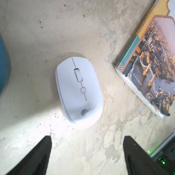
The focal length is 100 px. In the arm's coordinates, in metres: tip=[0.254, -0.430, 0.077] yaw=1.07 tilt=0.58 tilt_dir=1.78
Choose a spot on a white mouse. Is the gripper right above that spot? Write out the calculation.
White mouse: pixel (79, 92)
Where the gripper would land: (77, 125)
Offset right in the picture ≈ 0.004 m
Offset up in the picture ≈ 0.038 m
Picture right, in the arm's axes = (cos(yaw), sin(yaw)) = (cos(1.07), sin(1.07)) = (0.480, 0.877)
Picture up, in the arm's axes = (-sin(yaw), cos(yaw)) = (-0.877, 0.480)
Move = offset right × picture right + offset up × picture up = 0.004 × (0.480, 0.877) + 0.038 × (-0.877, 0.480) = (-0.031, 0.022) m
Target = tip + move = (0.254, -0.430) + (-0.031, 0.022) = (0.223, -0.408) m
Length of the move = √((-0.031)² + 0.022²) = 0.038 m
Lined up (within 0.02 m)? 0.038 ≥ 0.02, so no
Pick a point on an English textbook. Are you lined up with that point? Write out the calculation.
English textbook: pixel (165, 60)
Where the gripper would land: (77, 125)
Offset right in the picture ≈ 0.208 m
Offset up in the picture ≈ 0.086 m
Picture right, in the arm's axes = (cos(yaw), sin(yaw)) = (cos(1.07), sin(1.07)) = (0.480, 0.877)
Picture up, in the arm's axes = (-sin(yaw), cos(yaw)) = (-0.877, 0.480)
Move = offset right × picture right + offset up × picture up = 0.208 × (0.480, 0.877) + 0.086 × (-0.877, 0.480) = (0.024, 0.224) m
Target = tip + move = (0.254, -0.430) + (0.024, 0.224) = (0.278, -0.206) m
Length of the move = √(0.024² + 0.224²) = 0.225 m
Lined up (within 0.02 m)? 0.225 ≥ 0.02, so no
